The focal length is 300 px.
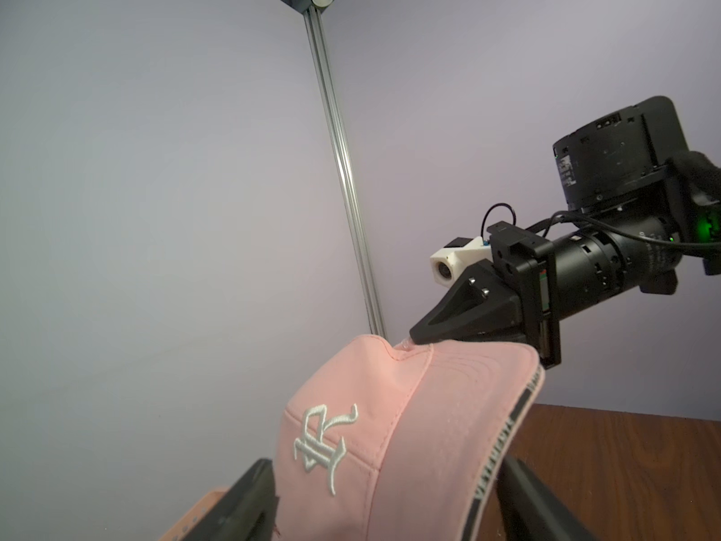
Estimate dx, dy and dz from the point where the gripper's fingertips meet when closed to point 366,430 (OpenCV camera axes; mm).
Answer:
(-3, 16, 53)

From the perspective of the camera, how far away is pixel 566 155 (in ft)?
0.733

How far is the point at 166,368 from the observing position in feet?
1.560

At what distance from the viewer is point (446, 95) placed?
63.5 cm

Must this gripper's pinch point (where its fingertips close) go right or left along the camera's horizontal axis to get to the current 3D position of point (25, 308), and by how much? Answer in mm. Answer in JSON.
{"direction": "left", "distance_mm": 397}

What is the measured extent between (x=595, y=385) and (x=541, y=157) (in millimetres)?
418

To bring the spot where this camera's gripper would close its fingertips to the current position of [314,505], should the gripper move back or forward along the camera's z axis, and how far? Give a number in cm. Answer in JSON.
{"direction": "forward", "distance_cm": 4.7}

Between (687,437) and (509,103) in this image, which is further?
(509,103)

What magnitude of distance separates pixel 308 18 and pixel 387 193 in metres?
0.428

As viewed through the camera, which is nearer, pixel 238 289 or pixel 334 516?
pixel 334 516

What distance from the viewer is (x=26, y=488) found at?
1.174ft

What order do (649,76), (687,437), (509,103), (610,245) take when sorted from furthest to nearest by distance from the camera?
(509,103) → (649,76) → (687,437) → (610,245)

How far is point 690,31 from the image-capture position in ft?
1.358

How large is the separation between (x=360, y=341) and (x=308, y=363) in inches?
19.80

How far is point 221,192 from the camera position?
0.572 m

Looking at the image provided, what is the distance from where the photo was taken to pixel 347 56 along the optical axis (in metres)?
0.765

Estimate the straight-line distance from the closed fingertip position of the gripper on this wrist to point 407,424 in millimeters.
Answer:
43

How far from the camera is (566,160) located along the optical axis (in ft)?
0.736

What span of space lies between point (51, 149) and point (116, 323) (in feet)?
0.710

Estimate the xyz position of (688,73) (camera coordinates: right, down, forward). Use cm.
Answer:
(46.3, -26.1, 41.8)

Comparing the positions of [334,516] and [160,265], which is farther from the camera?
[160,265]

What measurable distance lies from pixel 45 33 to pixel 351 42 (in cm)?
53.6

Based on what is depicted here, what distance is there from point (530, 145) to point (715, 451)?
0.511m

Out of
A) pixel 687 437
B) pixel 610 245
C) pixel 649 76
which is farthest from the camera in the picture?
pixel 649 76

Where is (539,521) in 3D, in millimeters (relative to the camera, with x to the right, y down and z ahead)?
(43, 57, 66)

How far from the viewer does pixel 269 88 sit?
679 millimetres

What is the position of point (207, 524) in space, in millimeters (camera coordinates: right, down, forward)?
(-32, 50, 63)
